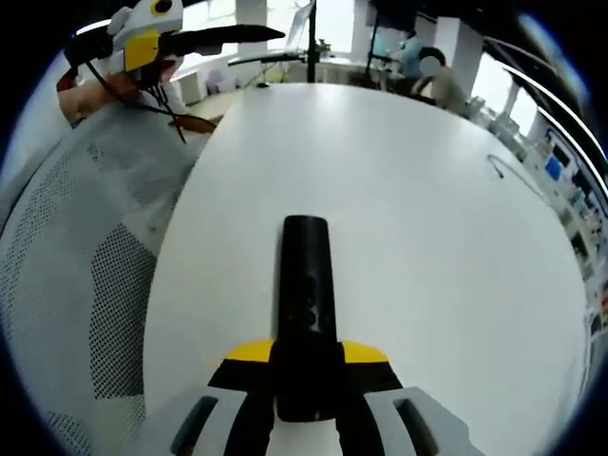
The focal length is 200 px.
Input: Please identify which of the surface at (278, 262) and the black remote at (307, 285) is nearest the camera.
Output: black remote at (307, 285)
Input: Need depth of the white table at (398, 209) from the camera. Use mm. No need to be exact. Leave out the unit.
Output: 193
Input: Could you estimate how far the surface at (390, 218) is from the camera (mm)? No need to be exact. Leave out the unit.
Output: 185
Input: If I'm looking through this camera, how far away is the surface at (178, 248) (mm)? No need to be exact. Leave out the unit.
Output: 159
